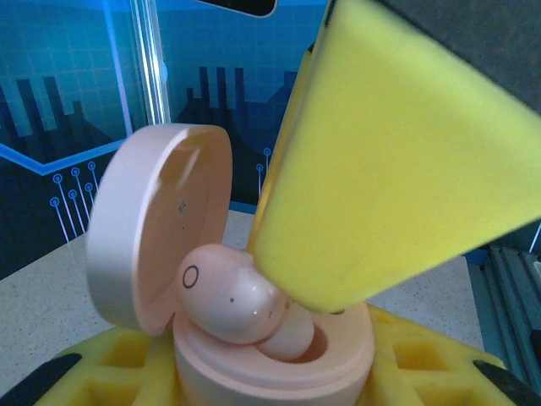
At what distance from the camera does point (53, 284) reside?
51.6 centimetres

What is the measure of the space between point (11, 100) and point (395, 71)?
642mm

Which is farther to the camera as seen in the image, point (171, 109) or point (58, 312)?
point (171, 109)

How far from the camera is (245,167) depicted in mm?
752

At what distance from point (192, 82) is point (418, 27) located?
75.1 cm

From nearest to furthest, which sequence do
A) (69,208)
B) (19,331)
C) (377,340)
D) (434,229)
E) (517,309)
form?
(434,229), (377,340), (19,331), (517,309), (69,208)

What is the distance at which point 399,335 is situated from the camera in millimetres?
65

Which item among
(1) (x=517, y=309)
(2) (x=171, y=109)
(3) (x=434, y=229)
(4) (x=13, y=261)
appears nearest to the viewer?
(3) (x=434, y=229)

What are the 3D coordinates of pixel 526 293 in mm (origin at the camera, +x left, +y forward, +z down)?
(-385, 489, 136)

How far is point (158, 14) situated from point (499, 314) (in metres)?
0.818

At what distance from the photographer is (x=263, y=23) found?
610 mm

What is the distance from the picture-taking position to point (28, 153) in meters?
0.539

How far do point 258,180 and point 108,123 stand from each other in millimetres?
335

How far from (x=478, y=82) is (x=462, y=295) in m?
0.552

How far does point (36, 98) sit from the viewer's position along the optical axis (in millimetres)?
535

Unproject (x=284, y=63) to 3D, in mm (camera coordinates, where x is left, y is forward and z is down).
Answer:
(-27, 624, -265)

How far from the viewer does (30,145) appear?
53.9 centimetres

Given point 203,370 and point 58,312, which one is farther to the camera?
point 58,312

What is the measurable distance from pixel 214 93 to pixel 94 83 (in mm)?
232

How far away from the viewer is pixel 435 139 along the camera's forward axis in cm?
3.4

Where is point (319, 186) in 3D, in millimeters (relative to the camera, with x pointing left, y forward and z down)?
(-6, 39, -2)

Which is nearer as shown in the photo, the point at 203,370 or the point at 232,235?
the point at 203,370

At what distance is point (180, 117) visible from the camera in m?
0.768
